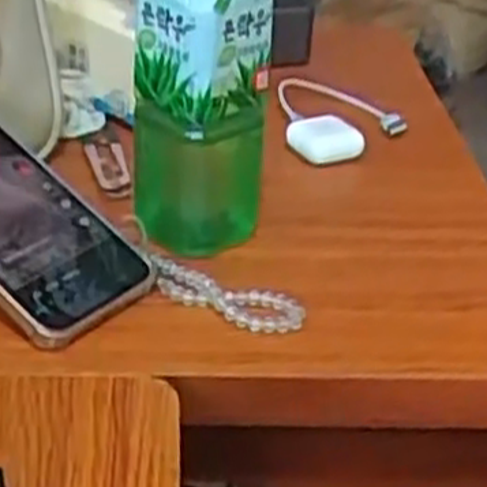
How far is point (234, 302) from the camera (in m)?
0.52
